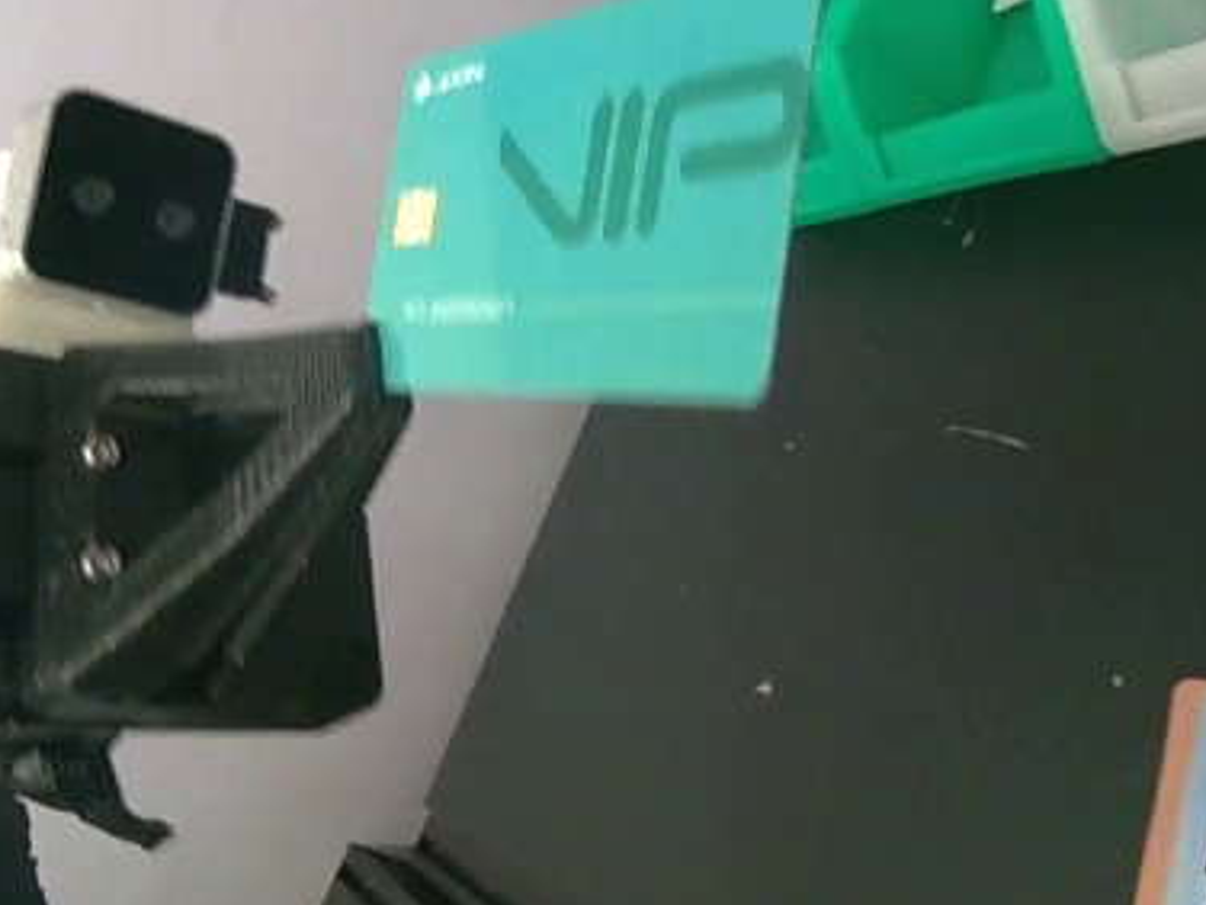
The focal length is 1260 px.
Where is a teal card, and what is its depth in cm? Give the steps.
Pixel: (591, 181)
Edges: (564, 391), (616, 0)
Size in the image = √((616 - 564)² + (391 - 0)²) = 394 px
Actual size ≈ 5.3 cm
Depth = focal length × actual size / size in the image = 1260 × 5.3 / 394 = 16.9 cm
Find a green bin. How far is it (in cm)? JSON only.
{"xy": [899, 101], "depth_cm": 52.8}
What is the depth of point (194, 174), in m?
0.271
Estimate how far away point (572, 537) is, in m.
0.685
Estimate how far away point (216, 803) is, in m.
0.697
